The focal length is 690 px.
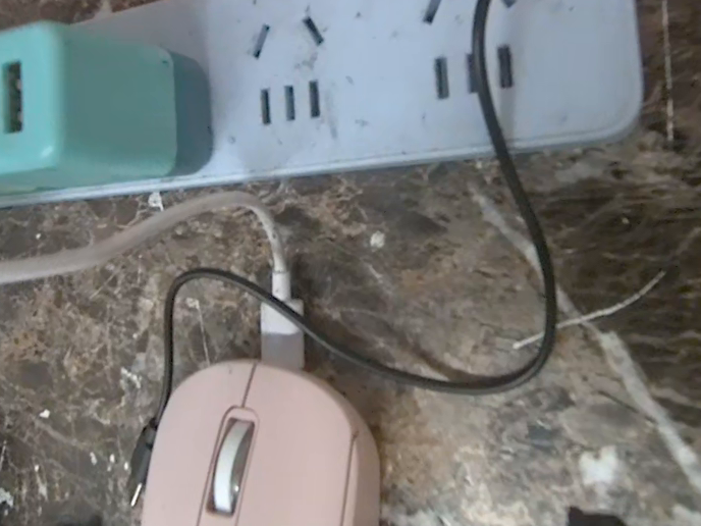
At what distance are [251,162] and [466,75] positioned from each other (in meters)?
0.053

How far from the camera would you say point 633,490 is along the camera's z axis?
15.3 cm

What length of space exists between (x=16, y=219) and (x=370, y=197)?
0.438 ft

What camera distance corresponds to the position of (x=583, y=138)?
127 millimetres

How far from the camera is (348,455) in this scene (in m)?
0.161

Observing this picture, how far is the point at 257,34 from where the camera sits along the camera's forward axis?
15.4cm

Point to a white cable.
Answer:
(17, 269)

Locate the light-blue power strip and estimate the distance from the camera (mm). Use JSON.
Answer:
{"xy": [419, 57], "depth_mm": 138}

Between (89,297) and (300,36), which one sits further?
(89,297)

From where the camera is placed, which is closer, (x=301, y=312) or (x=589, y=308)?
(x=589, y=308)

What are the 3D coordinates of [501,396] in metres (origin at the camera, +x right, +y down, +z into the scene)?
(0.035, 0.028, 0.164)

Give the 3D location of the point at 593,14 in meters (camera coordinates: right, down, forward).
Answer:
(0.045, -0.043, 0.123)

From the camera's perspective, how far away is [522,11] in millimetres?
129

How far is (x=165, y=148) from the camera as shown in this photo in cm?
14.6

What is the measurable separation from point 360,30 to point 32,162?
71 mm

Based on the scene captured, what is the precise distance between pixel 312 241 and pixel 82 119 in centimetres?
7.4

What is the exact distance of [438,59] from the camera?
0.447ft

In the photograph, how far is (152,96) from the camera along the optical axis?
0.141 meters

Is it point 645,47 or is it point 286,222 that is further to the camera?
point 286,222
